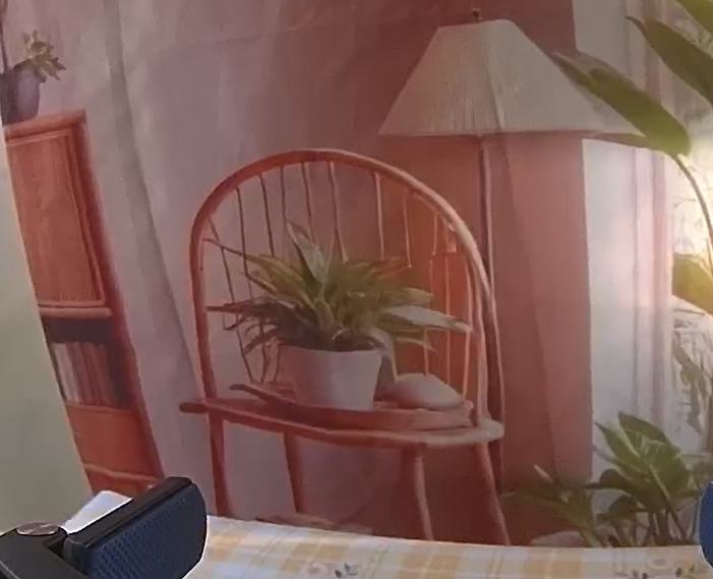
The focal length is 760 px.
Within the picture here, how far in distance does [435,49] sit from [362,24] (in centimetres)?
8.9

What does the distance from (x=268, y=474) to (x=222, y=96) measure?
531mm

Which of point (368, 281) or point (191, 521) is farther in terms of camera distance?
point (368, 281)

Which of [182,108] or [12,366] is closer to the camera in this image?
[182,108]

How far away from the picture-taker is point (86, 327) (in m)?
1.112

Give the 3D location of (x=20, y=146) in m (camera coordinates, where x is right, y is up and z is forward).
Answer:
(-0.513, 0.215, 1.059)

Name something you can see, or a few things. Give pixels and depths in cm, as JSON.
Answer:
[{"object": "printed backdrop", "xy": [385, 102], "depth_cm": 82.6}]

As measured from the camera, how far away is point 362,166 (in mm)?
862

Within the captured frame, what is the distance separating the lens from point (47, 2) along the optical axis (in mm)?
969

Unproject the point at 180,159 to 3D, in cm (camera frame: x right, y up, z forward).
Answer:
(-22.9, 16.7, 95.5)

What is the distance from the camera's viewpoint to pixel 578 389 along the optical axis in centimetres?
85.5

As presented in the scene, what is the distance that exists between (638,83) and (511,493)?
1.728ft

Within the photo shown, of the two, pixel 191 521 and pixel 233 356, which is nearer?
pixel 191 521

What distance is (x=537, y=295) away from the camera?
0.836 m

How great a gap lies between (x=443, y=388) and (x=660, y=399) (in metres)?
0.262

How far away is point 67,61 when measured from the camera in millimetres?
981

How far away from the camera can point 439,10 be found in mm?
767

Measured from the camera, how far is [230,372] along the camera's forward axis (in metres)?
1.040
